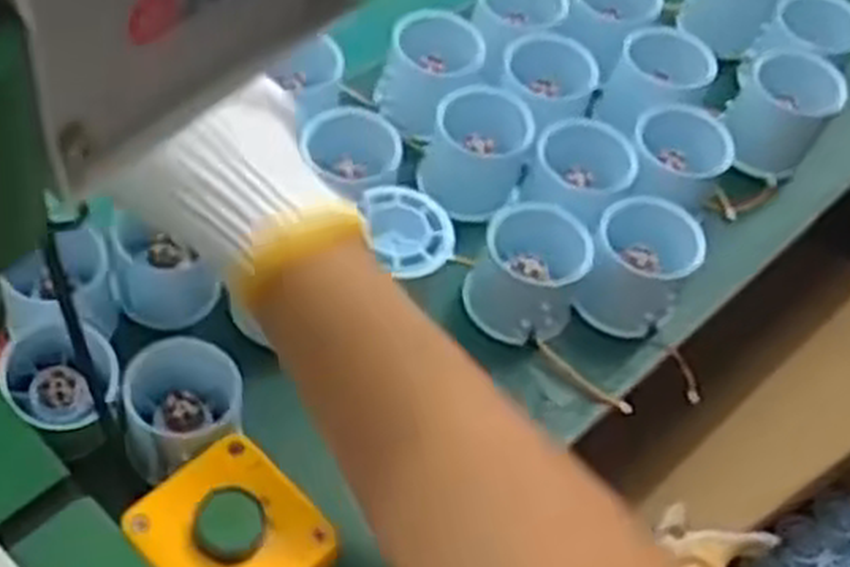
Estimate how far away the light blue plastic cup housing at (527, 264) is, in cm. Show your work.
Edges: (556, 204), (498, 342)
Actual span: about 7.6 cm
Span in the image = sqrt((556 - 498)^2 + (342 - 204)^2) = 150 px
Focal length: about 1080 px
Depth = focal length * actual span / span in the image = 1080 * 7.6 / 150 = 54.7 cm
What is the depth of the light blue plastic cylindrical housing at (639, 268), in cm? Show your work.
Edges: (667, 200), (617, 339)
Actual span: about 7.6 cm
Span in the image = sqrt((667 - 617)^2 + (339 - 200)^2) = 148 px
Depth = focal length * actual span / span in the image = 1080 * 7.6 / 148 = 55.5 cm
